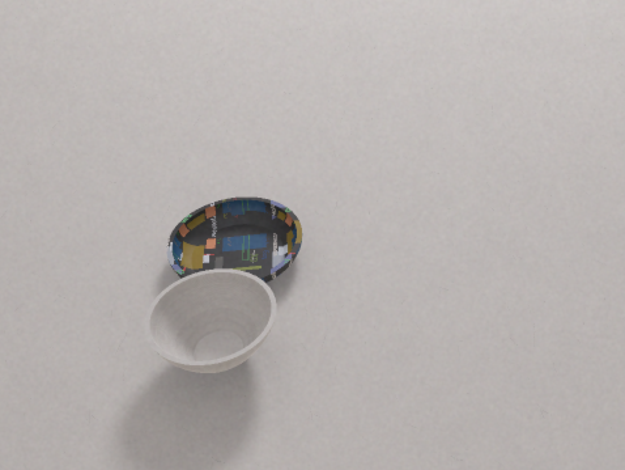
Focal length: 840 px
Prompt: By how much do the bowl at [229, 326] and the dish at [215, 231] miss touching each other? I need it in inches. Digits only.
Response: 0.5

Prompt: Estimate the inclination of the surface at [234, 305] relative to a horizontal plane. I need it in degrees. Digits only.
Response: 51

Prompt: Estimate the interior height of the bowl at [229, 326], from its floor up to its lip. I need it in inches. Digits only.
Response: 1.4

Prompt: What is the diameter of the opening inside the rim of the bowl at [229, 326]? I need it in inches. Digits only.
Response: 3.3

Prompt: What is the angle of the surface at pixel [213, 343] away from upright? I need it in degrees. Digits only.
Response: 90

